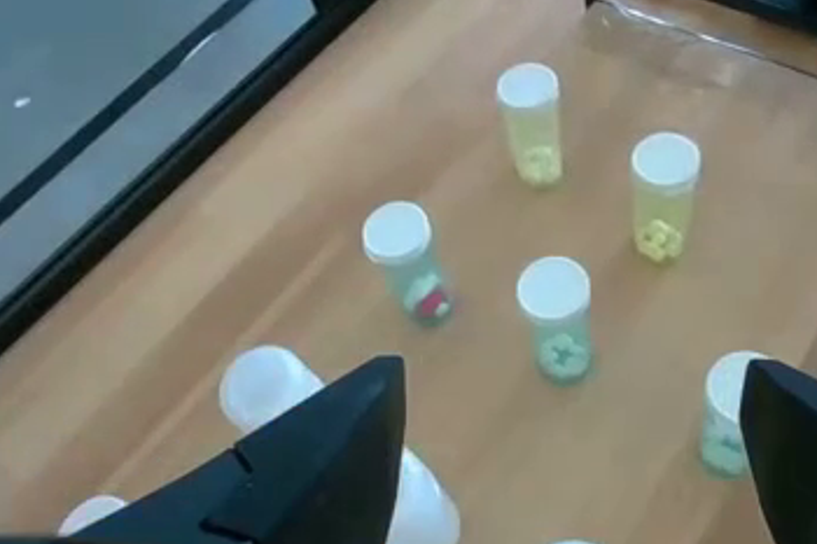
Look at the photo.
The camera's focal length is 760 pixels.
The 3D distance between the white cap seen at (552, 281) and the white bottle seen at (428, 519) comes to 9 centimetres.
